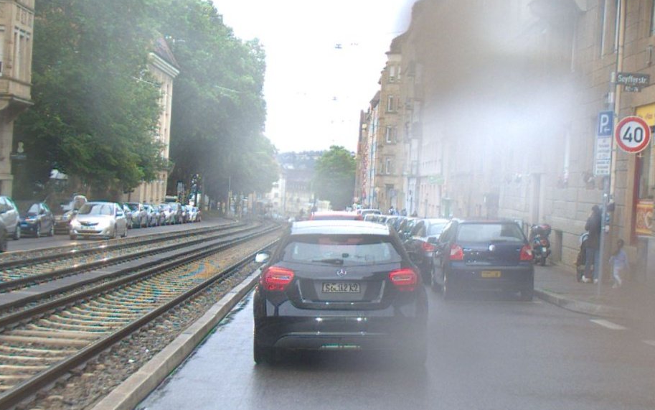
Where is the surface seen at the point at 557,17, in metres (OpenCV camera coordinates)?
(6.97, -5.42, 35.01)

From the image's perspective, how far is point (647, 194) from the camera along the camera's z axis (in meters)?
26.3

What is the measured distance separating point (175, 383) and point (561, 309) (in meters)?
9.92

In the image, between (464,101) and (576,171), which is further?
(464,101)

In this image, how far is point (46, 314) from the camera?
15840 millimetres

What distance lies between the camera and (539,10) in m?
35.0

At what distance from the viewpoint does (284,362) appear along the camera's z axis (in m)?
11.0

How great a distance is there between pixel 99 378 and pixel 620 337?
22.7 feet

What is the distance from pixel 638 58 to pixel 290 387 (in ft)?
58.6

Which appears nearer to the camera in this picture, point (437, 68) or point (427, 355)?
point (427, 355)

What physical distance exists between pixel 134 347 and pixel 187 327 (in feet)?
7.32

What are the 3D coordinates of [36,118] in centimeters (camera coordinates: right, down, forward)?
(-1494, -425, 6016)

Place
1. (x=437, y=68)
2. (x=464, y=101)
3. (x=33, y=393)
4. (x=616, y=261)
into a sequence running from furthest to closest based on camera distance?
(x=437, y=68) → (x=464, y=101) → (x=616, y=261) → (x=33, y=393)

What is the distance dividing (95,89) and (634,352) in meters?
53.0

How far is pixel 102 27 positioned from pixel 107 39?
75 centimetres

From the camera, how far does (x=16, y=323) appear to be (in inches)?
576

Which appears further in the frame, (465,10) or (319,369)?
(465,10)

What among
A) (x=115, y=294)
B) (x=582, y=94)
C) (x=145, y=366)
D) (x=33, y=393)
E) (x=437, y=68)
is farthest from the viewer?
(x=437, y=68)

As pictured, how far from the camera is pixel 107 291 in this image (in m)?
20.1

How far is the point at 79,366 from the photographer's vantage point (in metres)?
11.0

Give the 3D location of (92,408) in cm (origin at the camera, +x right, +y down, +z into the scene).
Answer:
(-176, 146, 875)

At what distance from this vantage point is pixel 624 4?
27.4 metres

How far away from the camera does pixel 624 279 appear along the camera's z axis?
893 inches
